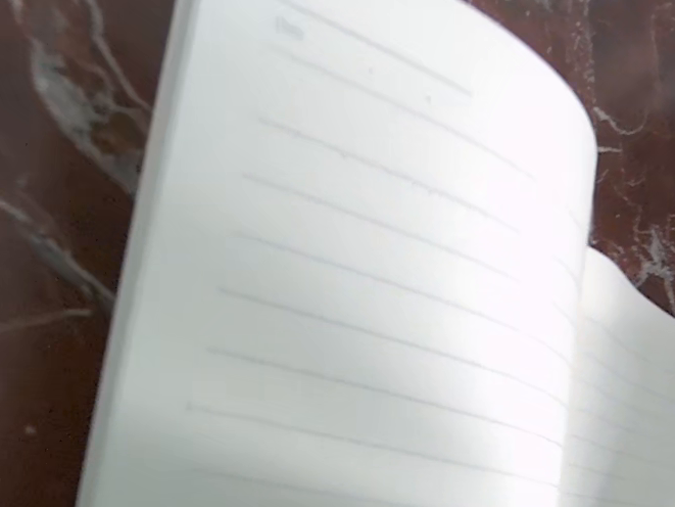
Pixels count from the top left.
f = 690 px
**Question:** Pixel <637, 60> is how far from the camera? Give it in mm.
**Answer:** Roughly 272 millimetres.

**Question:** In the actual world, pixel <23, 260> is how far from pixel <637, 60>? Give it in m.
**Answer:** Roughly 0.240 metres.

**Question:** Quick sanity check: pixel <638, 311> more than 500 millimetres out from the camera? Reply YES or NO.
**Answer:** NO.

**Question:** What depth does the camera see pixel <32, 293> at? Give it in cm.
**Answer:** Roughly 10.5 centimetres.

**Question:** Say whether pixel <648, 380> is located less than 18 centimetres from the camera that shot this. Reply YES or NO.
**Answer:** NO.

